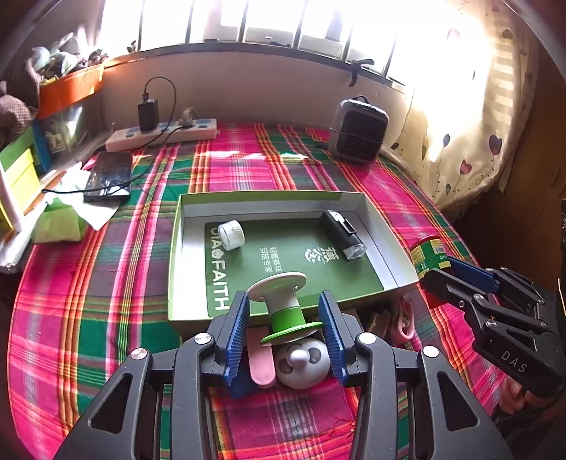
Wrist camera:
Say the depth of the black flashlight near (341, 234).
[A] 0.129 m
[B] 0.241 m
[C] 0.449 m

B

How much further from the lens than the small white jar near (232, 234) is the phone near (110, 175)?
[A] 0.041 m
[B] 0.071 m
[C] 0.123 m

A

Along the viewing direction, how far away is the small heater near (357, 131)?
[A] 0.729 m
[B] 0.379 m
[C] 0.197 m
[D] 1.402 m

B

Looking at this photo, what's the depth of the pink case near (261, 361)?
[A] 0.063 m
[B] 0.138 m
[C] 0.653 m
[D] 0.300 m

B

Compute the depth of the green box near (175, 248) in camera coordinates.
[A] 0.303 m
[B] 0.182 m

B

